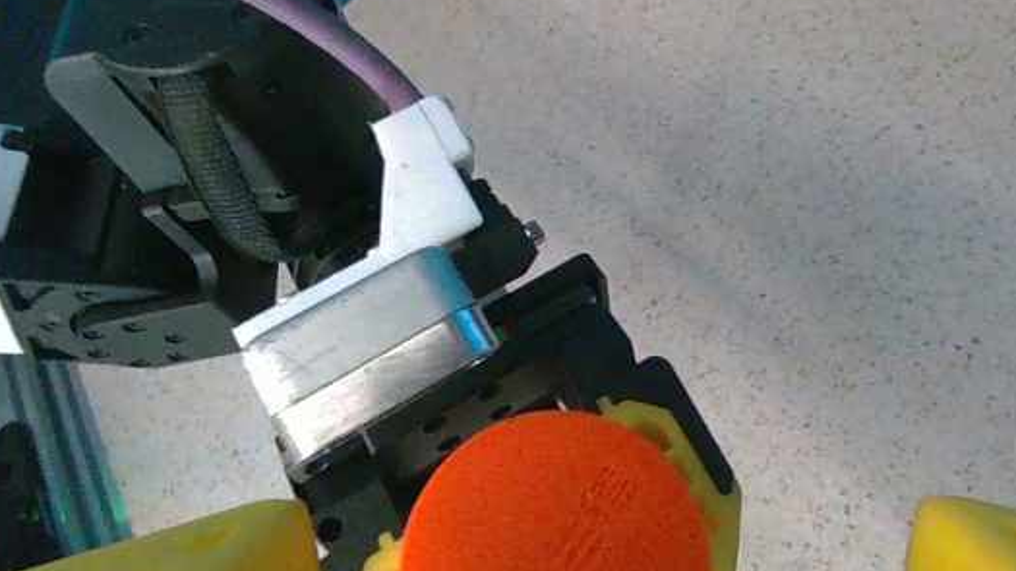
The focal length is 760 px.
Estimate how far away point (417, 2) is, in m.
0.672
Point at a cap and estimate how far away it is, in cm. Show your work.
Location: (560, 558)
Edge pixels: (397, 561), (709, 561)
Size in the image = 709 - 397 = 312 px
Physical size ≈ 4.9 cm
Distance from the camera = focal length * physical size / size in the image = 760 * 4.9 / 312 = 11.9 cm
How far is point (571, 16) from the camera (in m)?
0.592
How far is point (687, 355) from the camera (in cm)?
42.6
